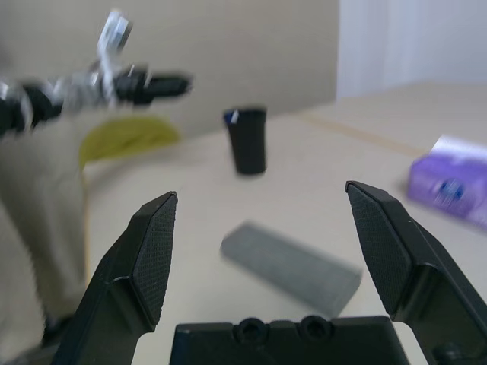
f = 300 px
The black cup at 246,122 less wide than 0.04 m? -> Nope.
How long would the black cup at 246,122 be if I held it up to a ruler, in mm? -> 124 mm.
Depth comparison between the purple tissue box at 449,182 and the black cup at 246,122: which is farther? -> The black cup.
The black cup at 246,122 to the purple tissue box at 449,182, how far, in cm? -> 31 cm.
